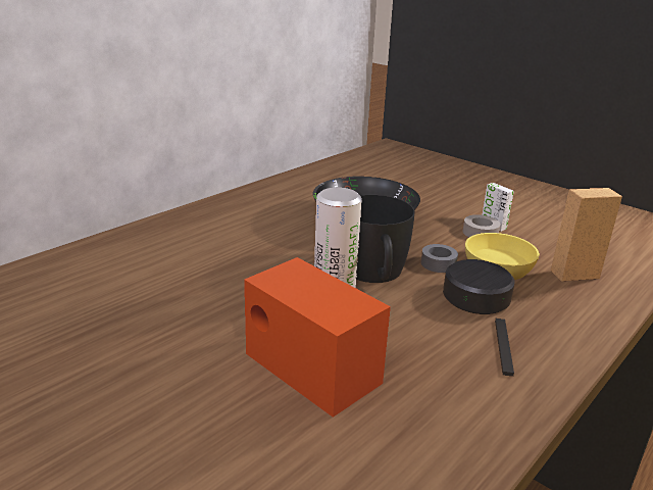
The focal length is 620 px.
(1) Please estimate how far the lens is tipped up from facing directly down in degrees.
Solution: 63
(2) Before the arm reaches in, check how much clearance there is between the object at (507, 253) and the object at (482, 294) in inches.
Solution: 0.3
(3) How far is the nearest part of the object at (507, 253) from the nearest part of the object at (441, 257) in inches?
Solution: 0.4
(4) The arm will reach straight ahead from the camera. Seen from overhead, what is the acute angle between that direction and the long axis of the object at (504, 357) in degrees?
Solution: 8
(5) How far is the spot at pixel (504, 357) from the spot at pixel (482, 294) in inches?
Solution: 3.7
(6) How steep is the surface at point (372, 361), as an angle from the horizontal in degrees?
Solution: 90
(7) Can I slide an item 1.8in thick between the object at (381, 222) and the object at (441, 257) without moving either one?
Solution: No.
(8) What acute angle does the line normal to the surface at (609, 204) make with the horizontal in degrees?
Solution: 0
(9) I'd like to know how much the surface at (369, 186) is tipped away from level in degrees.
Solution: 52
